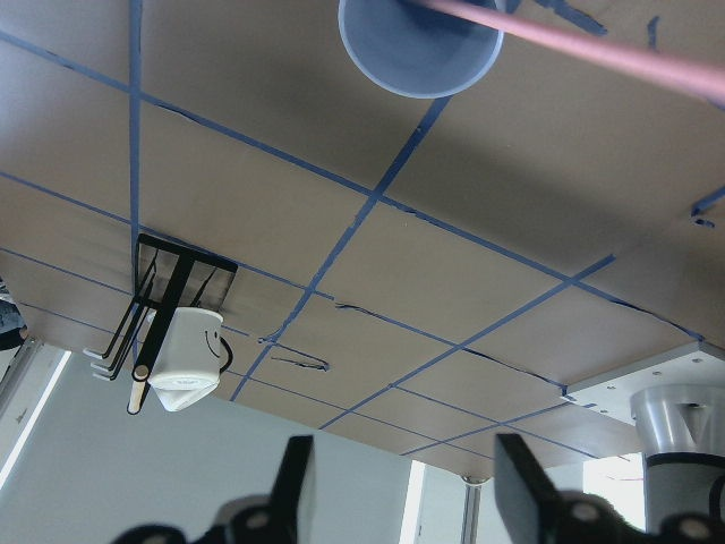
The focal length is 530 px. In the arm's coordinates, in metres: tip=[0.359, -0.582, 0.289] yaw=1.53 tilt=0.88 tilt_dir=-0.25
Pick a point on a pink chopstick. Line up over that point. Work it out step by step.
Pink chopstick: pixel (696, 78)
Going straight down, the gripper lands at: (474, 85)
Offset right in the picture: about 0.097 m
Offset up in the picture: about 0.018 m
Picture right, in the arm's axes = (cos(yaw), sin(yaw)) = (cos(1.53), sin(1.53)) = (0.041, 0.999)
Picture up, in the arm's axes = (-sin(yaw), cos(yaw)) = (-0.999, 0.041)
Move = offset right * picture right + offset up * picture up = 0.097 * (0.041, 0.999) + 0.018 * (-0.999, 0.041) = (-0.014, 0.098) m
Goal = tip + move = (0.359, -0.582) + (-0.014, 0.098) = (0.345, -0.484) m
Distance to move = sqrt((-0.014)^2 + 0.098^2) = 0.099 m
Lined up before moving (within 0.02 m)? 0.099 >= 0.02, so no
